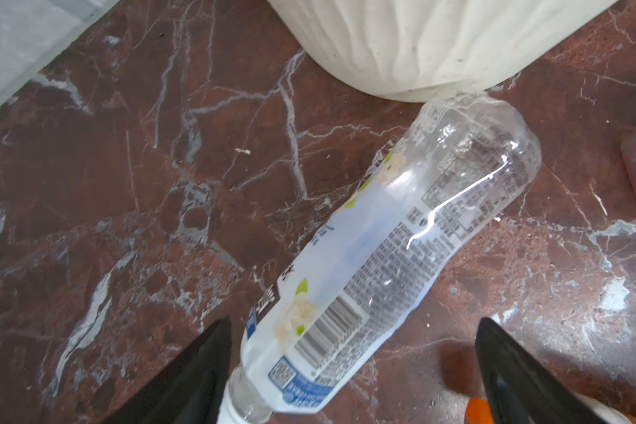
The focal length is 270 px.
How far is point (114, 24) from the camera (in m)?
0.220
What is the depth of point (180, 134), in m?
0.208
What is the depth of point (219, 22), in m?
0.208
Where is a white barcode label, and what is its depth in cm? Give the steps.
Pixel: (320, 343)
Endpoints: (304, 361), (356, 303)
Size in pixels = √((356 − 304)² + (361 − 303)²) = 78 px
True size ≈ 3.5 cm
Distance = focal length × true size ÷ size in pixels = 270 × 3.5 ÷ 78 = 12.1 cm
